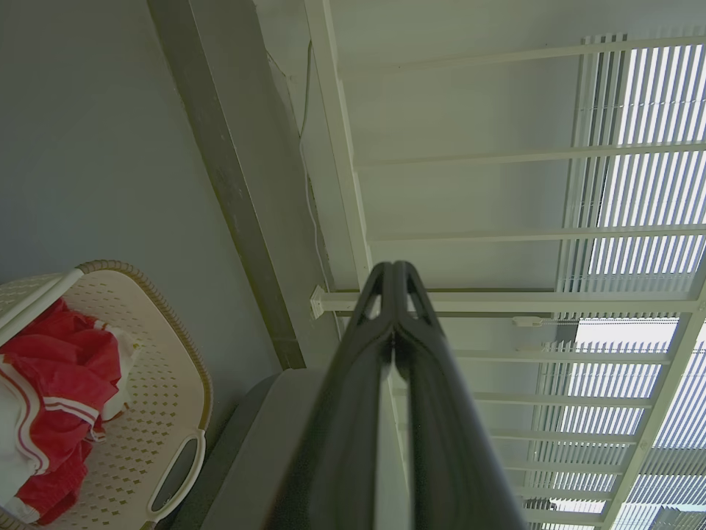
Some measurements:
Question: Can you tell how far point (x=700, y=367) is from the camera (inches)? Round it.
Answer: Close to 38 in.

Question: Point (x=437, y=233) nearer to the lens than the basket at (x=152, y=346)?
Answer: No

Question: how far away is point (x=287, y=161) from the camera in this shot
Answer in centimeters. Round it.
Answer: Approximately 91 cm.

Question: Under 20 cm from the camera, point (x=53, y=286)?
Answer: No

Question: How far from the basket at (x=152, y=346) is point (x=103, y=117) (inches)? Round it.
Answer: It comes to 13 in.

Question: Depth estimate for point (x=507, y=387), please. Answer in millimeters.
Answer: 1134 mm, roughly.

